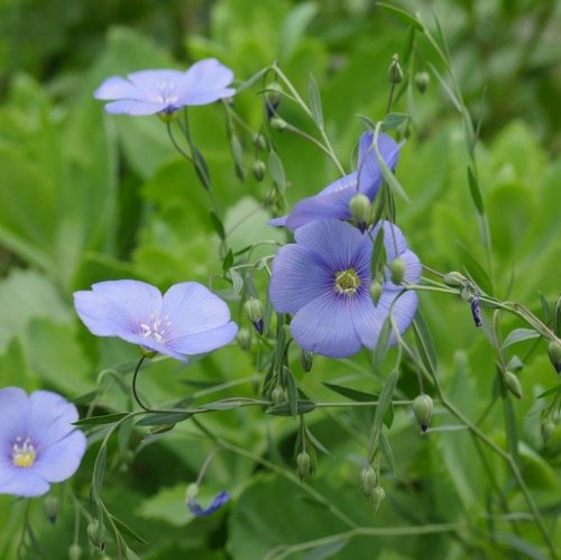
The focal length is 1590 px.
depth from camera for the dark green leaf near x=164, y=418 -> 13.2 in
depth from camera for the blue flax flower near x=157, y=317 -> 13.1 in
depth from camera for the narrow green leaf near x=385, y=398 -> 12.5 in
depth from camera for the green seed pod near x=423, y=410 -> 12.7 in
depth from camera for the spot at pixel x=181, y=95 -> 14.6 in
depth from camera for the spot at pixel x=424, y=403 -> 12.7 in
